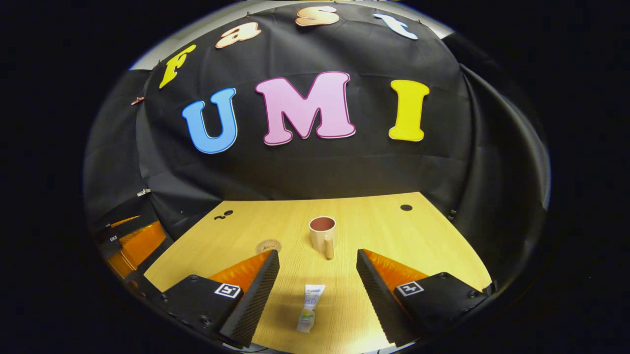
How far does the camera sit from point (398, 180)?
663 millimetres

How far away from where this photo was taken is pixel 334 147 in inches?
24.02

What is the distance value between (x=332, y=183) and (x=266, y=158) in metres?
0.315

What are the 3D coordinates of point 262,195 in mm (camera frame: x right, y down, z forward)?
(-282, 84, 793)

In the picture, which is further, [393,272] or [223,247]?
[223,247]

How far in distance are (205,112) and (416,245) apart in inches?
39.11

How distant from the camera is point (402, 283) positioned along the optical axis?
0.236 feet

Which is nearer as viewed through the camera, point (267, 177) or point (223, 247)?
point (223, 247)

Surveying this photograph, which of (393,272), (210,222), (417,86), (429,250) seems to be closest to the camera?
(393,272)

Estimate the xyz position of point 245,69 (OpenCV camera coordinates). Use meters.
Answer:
(-0.288, -0.517, 0.438)

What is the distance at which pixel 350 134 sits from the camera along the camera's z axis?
0.578 metres

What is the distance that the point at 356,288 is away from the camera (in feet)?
0.930

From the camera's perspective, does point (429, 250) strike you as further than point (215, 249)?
No

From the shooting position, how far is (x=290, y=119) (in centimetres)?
55.4

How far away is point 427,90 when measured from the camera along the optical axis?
0.434 metres

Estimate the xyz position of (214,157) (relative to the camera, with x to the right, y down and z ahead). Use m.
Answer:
(-0.495, -0.134, 0.654)

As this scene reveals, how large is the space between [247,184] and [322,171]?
0.379 metres

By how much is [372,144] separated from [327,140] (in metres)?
0.184

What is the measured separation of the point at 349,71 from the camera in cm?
44.4

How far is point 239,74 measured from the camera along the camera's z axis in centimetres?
44.9

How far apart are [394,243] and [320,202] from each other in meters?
0.419

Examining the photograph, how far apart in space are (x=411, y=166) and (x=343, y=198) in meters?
0.368

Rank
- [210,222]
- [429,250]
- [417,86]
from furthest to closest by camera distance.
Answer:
[210,222] → [417,86] → [429,250]
